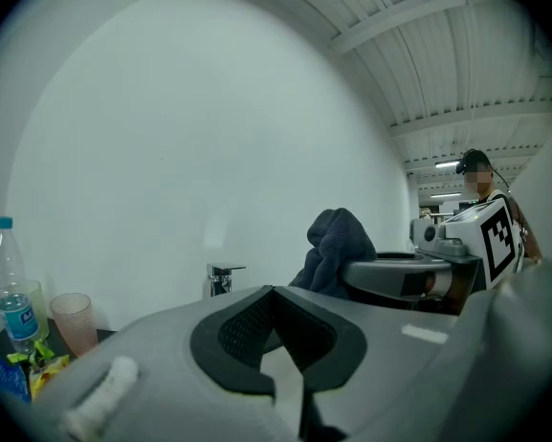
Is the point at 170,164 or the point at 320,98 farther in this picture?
the point at 320,98

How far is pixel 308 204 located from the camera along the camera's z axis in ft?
1.616

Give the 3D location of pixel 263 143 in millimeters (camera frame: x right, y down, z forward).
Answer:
(-35, -228, 394)

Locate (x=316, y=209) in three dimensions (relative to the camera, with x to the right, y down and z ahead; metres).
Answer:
(0.147, -0.040, 0.516)

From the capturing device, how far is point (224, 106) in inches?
12.41

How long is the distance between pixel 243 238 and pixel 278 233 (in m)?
0.110

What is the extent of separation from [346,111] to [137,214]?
1.190 metres

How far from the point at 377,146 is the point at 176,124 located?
154.8 centimetres

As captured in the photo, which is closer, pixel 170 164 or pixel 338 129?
pixel 170 164

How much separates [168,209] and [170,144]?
0.463 feet

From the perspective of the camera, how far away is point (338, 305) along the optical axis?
0.238 feet

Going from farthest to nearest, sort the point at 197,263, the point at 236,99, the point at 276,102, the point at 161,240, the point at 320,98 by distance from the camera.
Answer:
the point at 320,98 > the point at 276,102 > the point at 236,99 > the point at 197,263 > the point at 161,240

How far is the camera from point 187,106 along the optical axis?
0.840 ft

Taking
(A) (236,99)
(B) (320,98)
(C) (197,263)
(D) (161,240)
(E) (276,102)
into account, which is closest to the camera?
(D) (161,240)

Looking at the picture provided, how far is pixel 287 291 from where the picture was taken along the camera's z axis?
0.328 feet

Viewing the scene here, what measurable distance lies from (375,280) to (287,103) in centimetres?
61.1

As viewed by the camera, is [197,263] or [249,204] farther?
[249,204]

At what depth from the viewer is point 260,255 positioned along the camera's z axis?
376 millimetres

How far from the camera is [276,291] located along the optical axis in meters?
0.101

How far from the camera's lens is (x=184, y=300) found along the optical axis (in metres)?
0.256

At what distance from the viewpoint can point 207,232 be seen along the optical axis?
29.9 centimetres

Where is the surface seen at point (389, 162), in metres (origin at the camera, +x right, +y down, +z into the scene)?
(1.353, -0.687, 1.396)

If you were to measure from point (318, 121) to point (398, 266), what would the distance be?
681 millimetres
